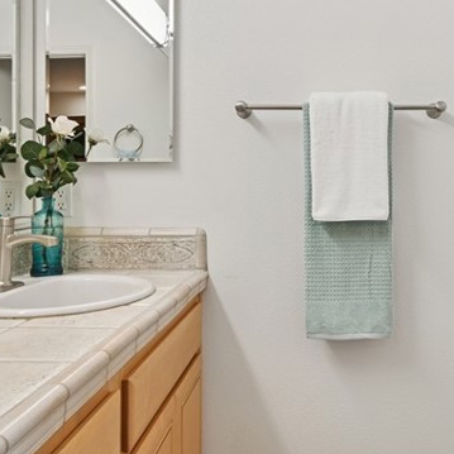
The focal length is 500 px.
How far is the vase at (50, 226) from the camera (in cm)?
154.5
